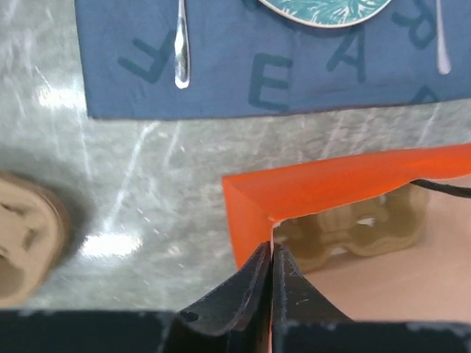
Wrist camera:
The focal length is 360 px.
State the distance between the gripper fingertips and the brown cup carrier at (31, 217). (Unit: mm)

279 mm

